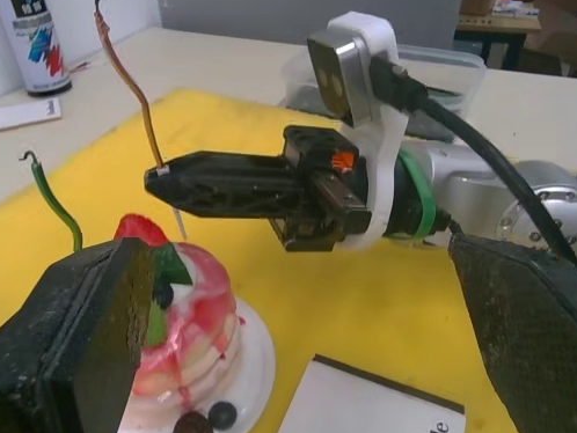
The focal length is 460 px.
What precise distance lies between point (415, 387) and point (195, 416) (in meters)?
0.12

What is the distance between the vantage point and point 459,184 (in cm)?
24.8

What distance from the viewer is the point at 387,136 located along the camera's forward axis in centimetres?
21.6

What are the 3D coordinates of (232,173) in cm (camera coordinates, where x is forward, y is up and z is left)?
(22.0, 2.1, 2.7)

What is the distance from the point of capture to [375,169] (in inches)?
8.86

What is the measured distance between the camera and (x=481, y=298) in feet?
0.30

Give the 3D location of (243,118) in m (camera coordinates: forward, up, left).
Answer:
(0.519, 0.111, 0.051)

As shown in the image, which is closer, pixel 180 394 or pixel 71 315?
pixel 71 315

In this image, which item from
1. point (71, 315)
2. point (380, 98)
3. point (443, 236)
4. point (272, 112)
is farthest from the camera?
point (272, 112)

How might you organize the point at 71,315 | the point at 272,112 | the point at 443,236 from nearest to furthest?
the point at 71,315
the point at 443,236
the point at 272,112

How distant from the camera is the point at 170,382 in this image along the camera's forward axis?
0.21 meters

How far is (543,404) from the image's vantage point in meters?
0.07

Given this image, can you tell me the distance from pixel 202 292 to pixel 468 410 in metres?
0.16

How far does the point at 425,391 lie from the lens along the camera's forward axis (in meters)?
0.25

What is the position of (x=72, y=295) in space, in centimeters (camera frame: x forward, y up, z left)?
(6.6, -1.2, 3.2)

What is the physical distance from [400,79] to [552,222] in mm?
86

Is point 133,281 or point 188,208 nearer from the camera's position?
point 133,281

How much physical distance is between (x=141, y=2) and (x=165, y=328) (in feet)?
2.67

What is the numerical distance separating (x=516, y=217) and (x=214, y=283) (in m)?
0.16

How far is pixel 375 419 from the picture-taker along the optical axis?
0.24 metres

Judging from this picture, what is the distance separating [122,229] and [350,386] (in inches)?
5.81

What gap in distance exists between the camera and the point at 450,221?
0.25 metres

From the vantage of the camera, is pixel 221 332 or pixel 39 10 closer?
pixel 221 332
